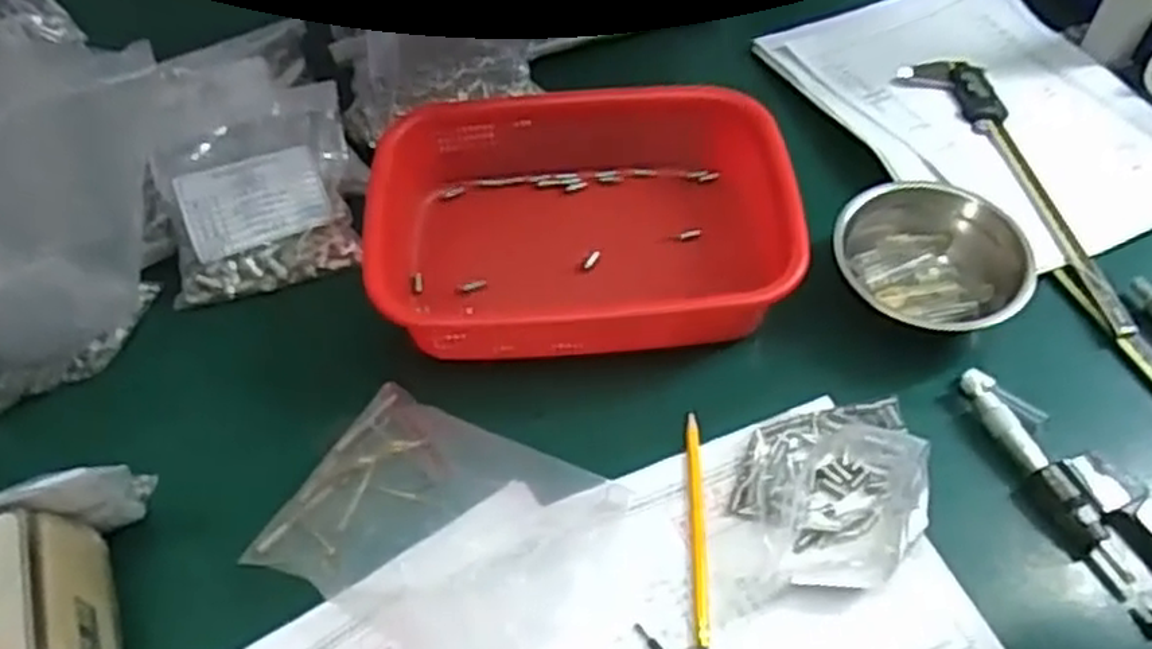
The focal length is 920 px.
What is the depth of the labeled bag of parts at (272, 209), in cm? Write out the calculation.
Edges: (167, 210), (366, 169)
Real size ≈ 15.6 cm
Size in the image = √((366 - 167)² + (210 - 169)²) = 203 px
Depth = focal length · real size / size in the image = 920 · 15.6 / 203 = 70.7 cm
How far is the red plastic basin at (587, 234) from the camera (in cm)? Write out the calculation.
Edges: (362, 236), (804, 208)
Real size ≈ 32.5 cm
Size in the image = √((804 - 362)² + (236 - 208)²) = 443 px
Depth = focal length · real size / size in the image = 920 · 32.5 / 443 = 67.5 cm
